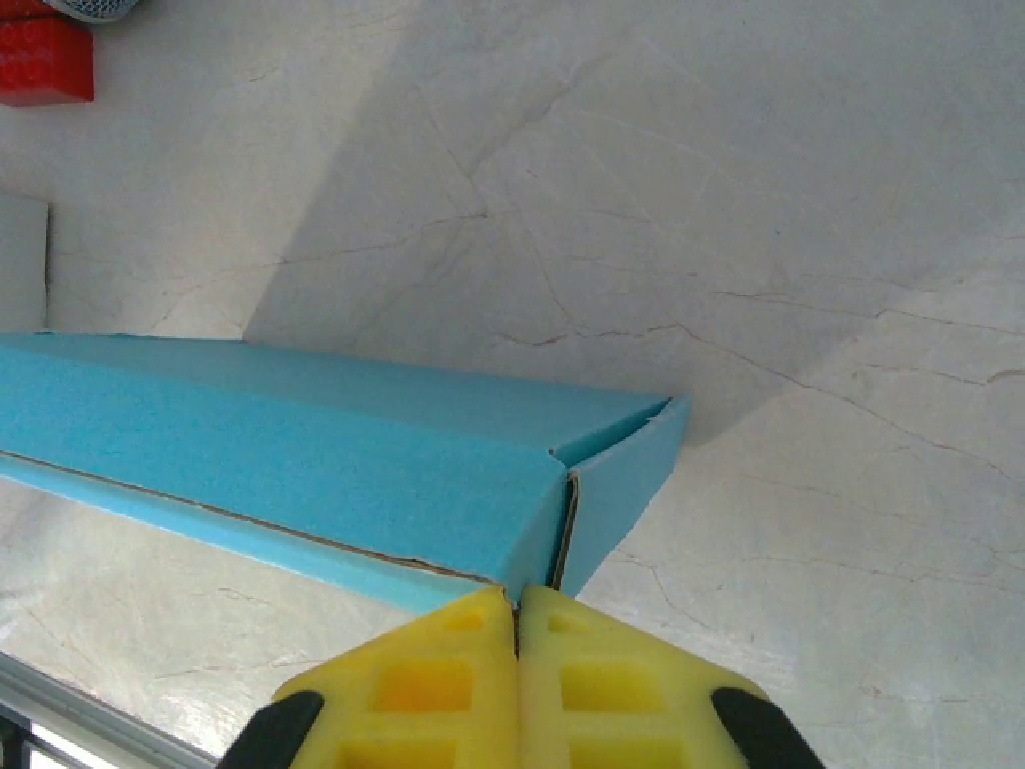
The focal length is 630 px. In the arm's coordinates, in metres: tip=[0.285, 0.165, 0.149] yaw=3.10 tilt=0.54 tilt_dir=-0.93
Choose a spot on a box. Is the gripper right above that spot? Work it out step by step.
Box: at (404, 484)
Spot straight below the gripper: (557, 576)
Offset right in the image ≈ -0.023 m
Offset up in the image ≈ 0.018 m
Image right, in the arm's axes = (cos(yaw), sin(yaw)) = (cos(3.10), sin(3.10)) = (-0.999, 0.042)
Image up, in the arm's axes = (-sin(yaw), cos(yaw)) = (-0.042, -0.999)
Move = offset right × image right + offset up × image up = -0.023 × (-0.999, 0.042) + 0.018 × (-0.042, -0.999) = (0.022, -0.019) m
Goal = tip + move = (0.285, 0.165) + (0.022, -0.019) = (0.307, 0.146) m
Distance to move = √(0.022² + (-0.019)²) = 0.029 m
Lined up (within 0.02 m)? 0.029 ≥ 0.02, so no
